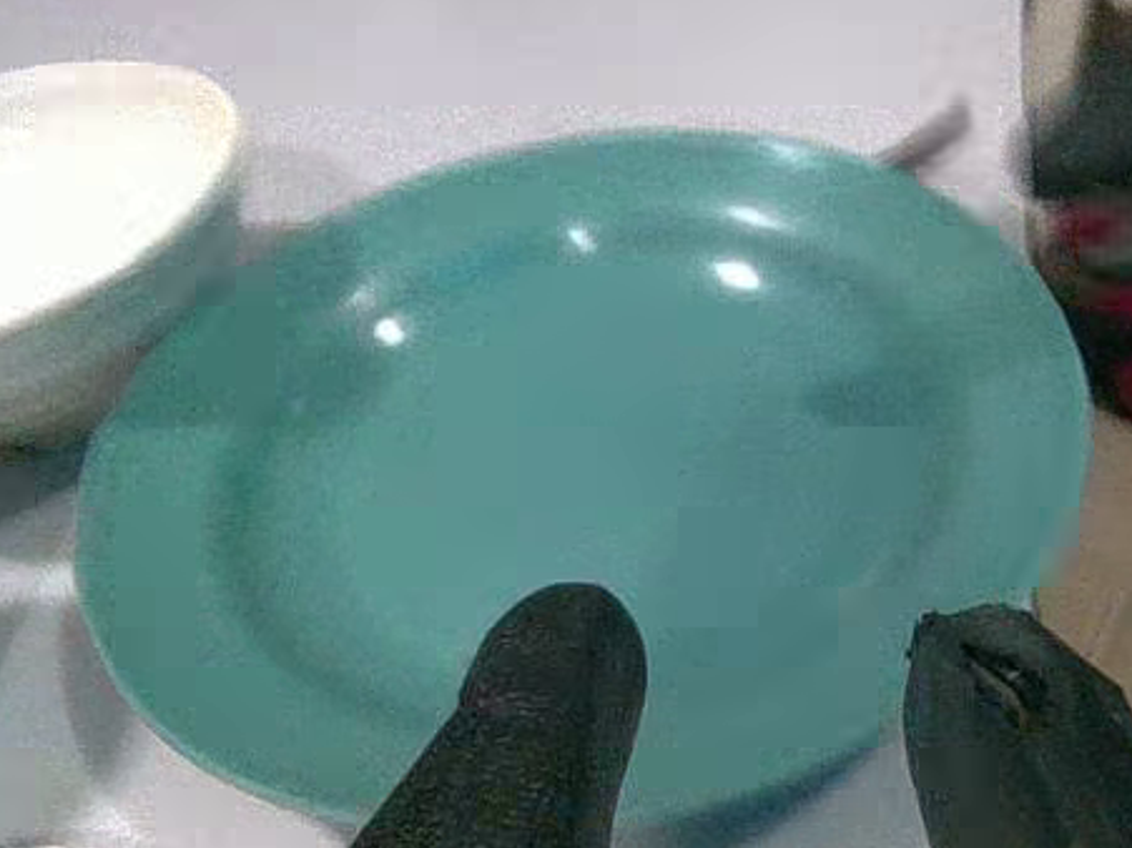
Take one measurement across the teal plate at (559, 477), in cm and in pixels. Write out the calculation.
Physical size ≈ 21.3 cm
Edge pixels: (84, 477), (1080, 477)
Size in the image = 1080 − 84 = 996 px
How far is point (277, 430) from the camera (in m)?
0.26
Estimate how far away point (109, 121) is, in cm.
31.7
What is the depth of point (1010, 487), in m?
0.21
